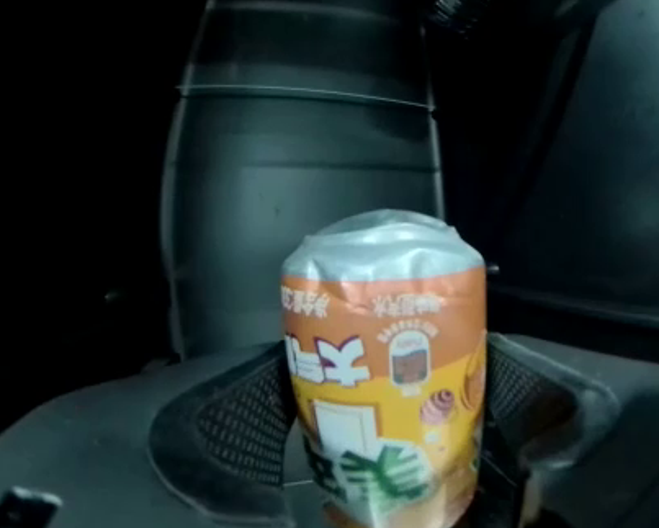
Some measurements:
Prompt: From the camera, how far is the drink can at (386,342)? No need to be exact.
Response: 6 centimetres

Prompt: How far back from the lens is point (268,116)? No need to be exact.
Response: 22 centimetres

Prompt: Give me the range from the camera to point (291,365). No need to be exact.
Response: 8 centimetres

